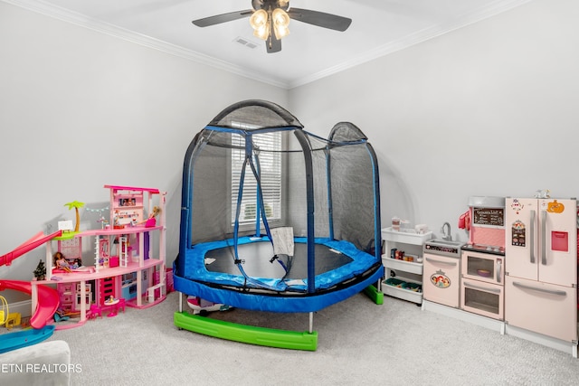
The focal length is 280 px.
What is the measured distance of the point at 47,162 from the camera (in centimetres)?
275

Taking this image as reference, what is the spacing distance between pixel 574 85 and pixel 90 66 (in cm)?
453

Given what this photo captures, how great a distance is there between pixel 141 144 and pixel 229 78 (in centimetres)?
160

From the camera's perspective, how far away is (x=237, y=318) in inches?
101

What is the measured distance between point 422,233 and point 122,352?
2.93 m

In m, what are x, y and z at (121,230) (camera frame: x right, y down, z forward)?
(-1.64, 0.37, 2.73)

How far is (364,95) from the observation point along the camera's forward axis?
3.78m

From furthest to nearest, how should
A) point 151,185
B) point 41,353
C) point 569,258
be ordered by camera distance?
point 151,185 > point 569,258 > point 41,353

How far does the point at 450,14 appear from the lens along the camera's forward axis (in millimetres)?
2848

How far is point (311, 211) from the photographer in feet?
7.41

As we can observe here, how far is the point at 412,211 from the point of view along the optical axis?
334cm

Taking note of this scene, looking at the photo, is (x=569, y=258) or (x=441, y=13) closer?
(x=569, y=258)

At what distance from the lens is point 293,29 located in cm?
314

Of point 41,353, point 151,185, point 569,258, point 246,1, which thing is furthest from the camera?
point 151,185

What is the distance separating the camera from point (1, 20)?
253 centimetres

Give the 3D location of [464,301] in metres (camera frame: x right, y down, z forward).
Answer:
(1.63, 1.01, 2.61)

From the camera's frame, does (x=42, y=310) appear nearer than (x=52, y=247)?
Yes

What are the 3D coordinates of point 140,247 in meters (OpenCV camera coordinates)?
(-1.51, 0.55, 2.84)

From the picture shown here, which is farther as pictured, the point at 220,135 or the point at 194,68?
the point at 194,68

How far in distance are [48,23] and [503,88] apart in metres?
4.44

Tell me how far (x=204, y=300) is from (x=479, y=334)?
239 centimetres

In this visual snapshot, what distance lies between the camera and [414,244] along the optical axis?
311 centimetres

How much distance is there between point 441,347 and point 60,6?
4.58m
